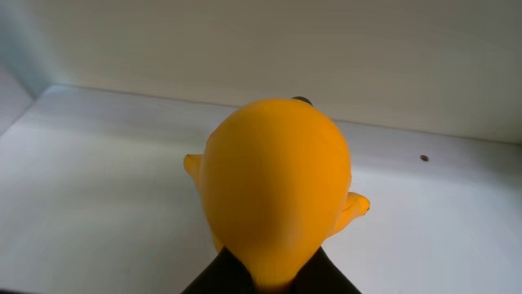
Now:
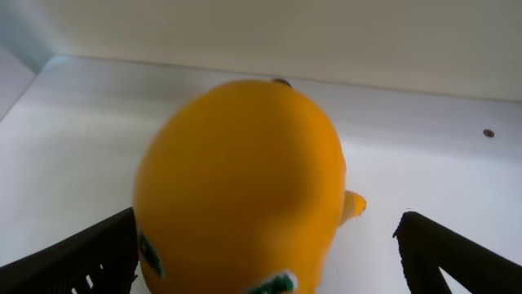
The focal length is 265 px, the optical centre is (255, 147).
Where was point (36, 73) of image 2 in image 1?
[34, 100]
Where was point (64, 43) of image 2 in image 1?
[64, 75]
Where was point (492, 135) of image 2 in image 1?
[427, 159]
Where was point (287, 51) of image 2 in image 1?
[263, 89]
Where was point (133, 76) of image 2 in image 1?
[127, 105]
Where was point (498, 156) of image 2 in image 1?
[431, 176]
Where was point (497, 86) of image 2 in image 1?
[427, 122]
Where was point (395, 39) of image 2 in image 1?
[348, 83]
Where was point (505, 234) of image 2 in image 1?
[437, 236]
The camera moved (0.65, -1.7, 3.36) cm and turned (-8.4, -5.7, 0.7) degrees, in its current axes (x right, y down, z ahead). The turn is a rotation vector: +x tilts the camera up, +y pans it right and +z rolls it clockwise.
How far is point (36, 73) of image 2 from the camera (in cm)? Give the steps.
Match in image 1: (34, 100)
Lens distortion: small
Without the rotation = (34, 100) rotated by (8.4, 5.7, -0.7) degrees = (68, 66)
Disparity in x = 68 - 36 = 32 px
Pixels from centre = 68 - 255 = -187 px
Depth = (focal length · move right - pixels from centre · move ahead) / disparity = (265 · 0.65 - (-187) · 3.36) / 32 = (172.25 - (-628.32)) / 32 = 800.57 / 32 = 25.0 cm
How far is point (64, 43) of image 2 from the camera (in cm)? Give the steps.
Match in image 1: (64, 75)
Lens distortion: small
Without the rotation = (64, 75) rotated by (8.4, 5.7, -0.7) degrees = (92, 40)
Disparity in x = 92 - 64 = 28 px
Pixels from centre = 92 - 255 = -163 px
Depth = (focal length · move right - pixels from centre · move ahead) / disparity = (265 · 0.65 - (-163) · 3.36) / 28 = (172.25 - (-547.68)) / 28 = 719.93 / 28 = 25.7 cm
